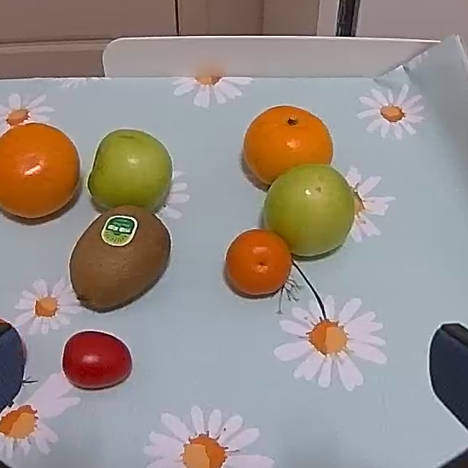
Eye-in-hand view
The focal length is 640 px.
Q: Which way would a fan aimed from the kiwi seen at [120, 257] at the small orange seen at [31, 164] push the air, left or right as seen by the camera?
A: left
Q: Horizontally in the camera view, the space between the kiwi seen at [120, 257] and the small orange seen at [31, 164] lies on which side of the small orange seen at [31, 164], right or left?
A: right
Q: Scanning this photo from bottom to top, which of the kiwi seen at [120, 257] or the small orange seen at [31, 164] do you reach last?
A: the small orange
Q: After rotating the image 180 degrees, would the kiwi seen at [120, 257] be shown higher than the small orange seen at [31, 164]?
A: yes
